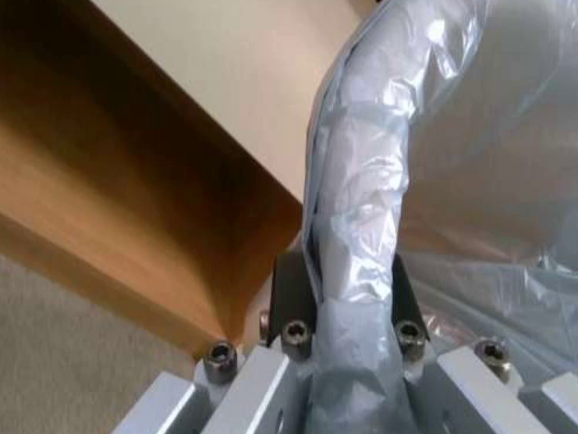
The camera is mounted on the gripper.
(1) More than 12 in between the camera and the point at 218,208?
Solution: Yes.
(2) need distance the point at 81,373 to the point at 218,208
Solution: 10.9 in.
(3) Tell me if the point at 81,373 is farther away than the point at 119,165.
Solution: No.
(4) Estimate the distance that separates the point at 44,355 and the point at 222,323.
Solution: 8.3 in.
